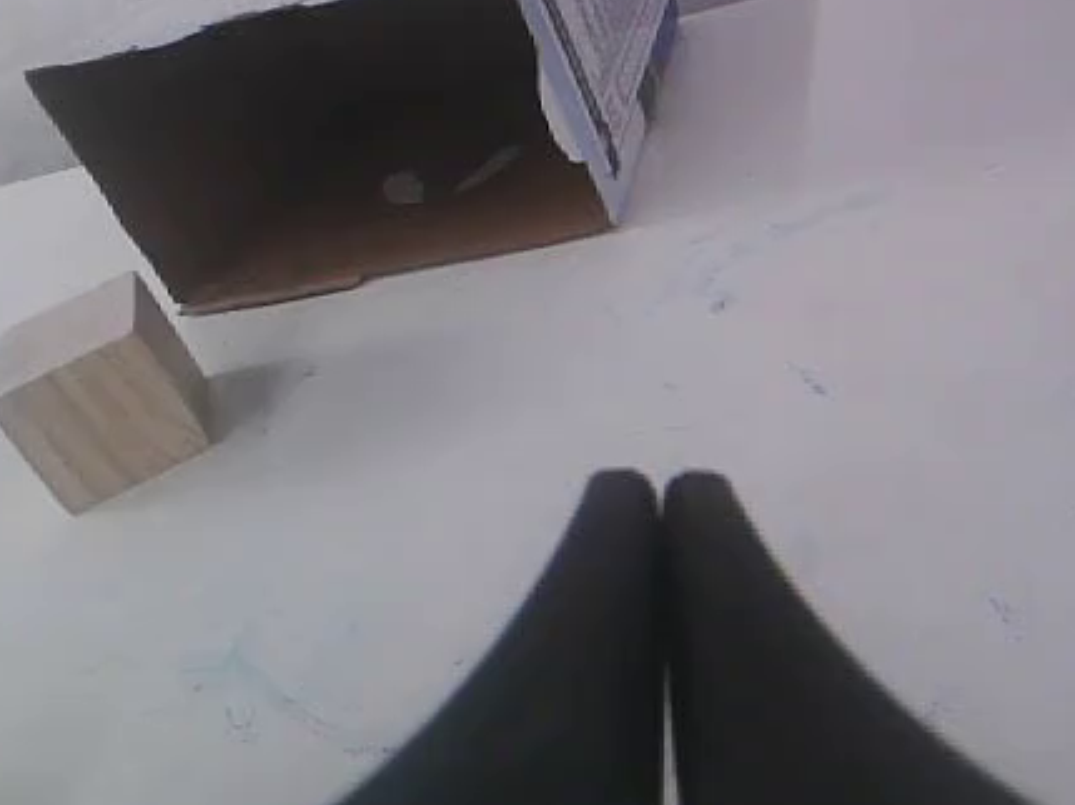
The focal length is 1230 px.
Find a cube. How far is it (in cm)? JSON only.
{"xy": [101, 392], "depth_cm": 48.9}
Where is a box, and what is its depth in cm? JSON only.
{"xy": [357, 96], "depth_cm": 74.6}
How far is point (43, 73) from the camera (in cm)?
56.6
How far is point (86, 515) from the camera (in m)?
0.504
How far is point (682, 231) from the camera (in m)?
0.535
